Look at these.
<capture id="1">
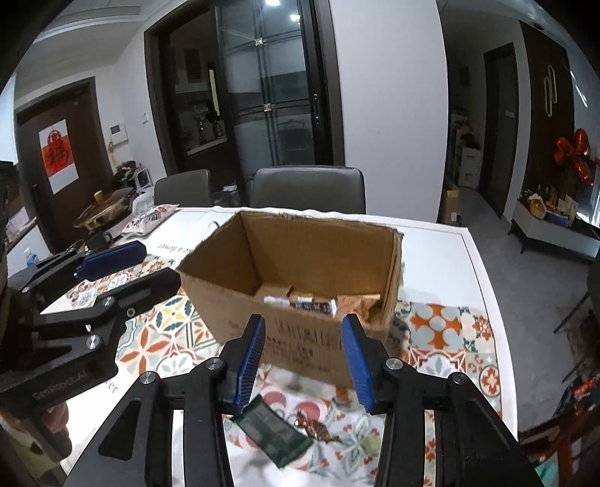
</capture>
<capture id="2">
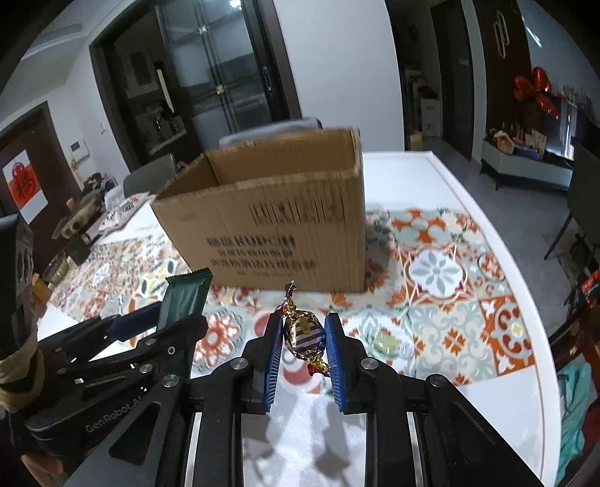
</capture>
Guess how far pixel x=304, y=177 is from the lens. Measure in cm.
16.5
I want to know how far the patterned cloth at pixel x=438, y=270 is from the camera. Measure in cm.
25.8
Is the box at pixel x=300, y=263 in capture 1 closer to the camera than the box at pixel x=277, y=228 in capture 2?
No
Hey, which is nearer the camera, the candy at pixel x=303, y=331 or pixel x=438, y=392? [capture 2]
pixel x=438, y=392
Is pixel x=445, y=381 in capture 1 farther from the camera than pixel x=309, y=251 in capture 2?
No
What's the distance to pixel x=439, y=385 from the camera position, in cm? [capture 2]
6.3
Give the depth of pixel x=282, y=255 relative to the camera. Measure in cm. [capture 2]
23.3
